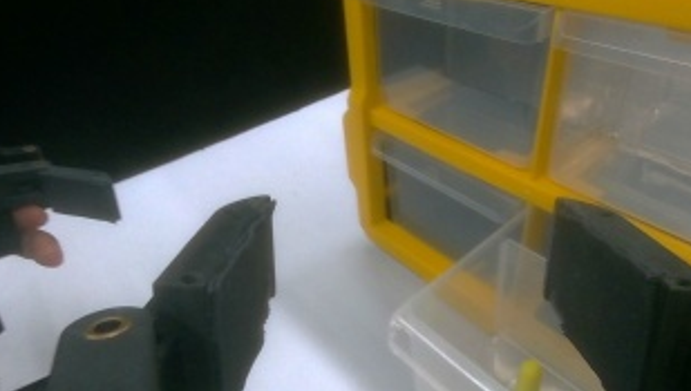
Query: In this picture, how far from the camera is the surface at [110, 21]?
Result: About 45.2 centimetres from the camera.
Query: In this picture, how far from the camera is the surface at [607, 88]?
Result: About 19.6 centimetres from the camera.
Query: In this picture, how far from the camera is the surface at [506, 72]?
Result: About 23.2 centimetres from the camera.
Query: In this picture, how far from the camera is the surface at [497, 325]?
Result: About 26.9 centimetres from the camera.
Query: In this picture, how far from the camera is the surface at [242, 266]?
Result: About 7.9 centimetres from the camera.
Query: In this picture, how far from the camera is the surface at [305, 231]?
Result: About 40.9 centimetres from the camera.
